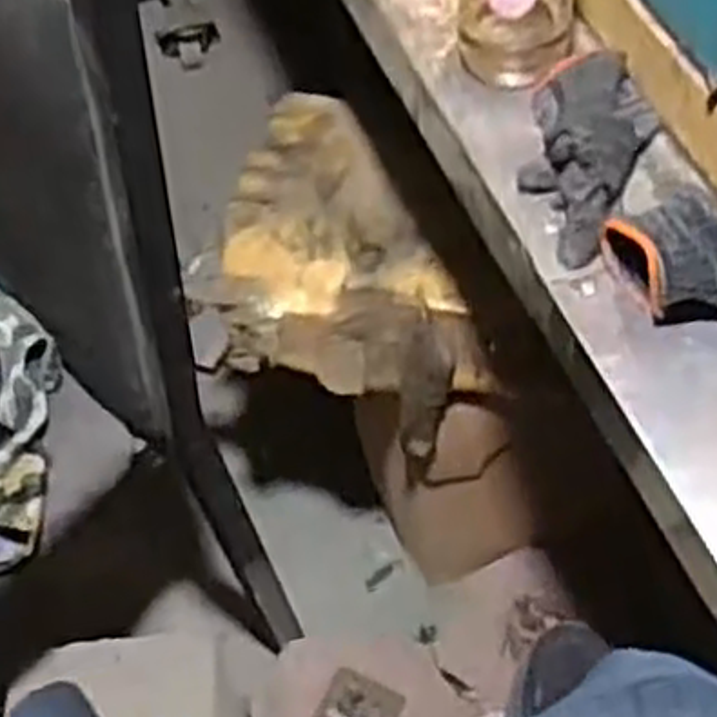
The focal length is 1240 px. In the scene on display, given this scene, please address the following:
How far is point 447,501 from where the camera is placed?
124.0 centimetres

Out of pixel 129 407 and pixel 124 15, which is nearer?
pixel 124 15

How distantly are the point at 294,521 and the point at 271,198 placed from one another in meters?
0.447

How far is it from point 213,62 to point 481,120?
1.283m

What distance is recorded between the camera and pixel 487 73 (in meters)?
0.860

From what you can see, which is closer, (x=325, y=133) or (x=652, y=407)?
(x=652, y=407)

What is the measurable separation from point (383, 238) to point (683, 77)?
0.430 meters

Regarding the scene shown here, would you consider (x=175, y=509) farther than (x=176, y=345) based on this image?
Yes

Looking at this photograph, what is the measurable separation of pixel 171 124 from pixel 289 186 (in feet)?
2.919

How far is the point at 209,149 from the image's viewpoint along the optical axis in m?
2.068

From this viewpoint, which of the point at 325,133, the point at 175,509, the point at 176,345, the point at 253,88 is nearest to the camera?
the point at 176,345

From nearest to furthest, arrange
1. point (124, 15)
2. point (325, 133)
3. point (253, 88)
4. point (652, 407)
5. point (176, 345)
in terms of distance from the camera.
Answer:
point (652, 407)
point (124, 15)
point (176, 345)
point (325, 133)
point (253, 88)

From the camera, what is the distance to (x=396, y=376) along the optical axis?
109.4cm

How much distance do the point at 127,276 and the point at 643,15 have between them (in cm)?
39.6

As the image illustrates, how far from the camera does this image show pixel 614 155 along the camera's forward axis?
74.8cm

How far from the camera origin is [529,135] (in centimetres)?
80.4

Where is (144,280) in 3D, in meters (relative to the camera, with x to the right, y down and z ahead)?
(-0.154, -0.056, 0.904)

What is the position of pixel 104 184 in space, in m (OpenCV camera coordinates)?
(-0.170, -0.116, 0.844)

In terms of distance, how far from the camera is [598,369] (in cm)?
68.4

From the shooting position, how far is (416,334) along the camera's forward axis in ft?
3.550

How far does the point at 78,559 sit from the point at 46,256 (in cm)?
56.7

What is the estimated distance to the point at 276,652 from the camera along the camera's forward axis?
128.8cm

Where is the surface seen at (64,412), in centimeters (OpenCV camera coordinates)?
(-23.7, 4.4, 101.0)
